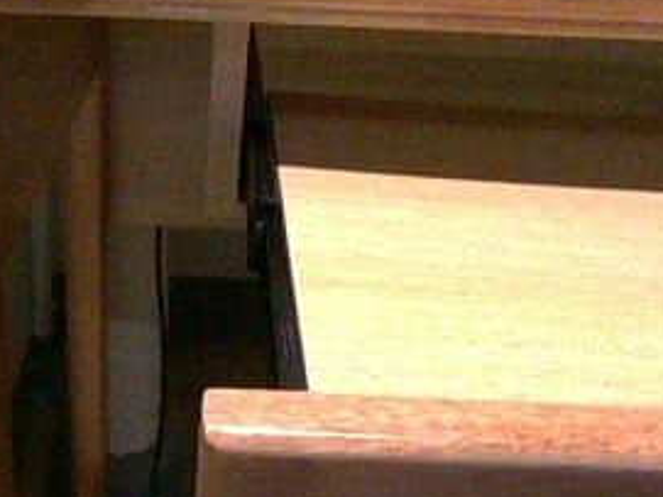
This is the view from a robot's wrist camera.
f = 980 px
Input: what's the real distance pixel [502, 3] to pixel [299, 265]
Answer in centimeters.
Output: 12.3 cm
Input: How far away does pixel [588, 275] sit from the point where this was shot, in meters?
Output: 0.324 m
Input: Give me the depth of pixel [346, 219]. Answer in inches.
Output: 13.6 in
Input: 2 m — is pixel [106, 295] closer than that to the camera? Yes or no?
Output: yes
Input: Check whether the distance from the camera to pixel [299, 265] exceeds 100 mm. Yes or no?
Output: yes
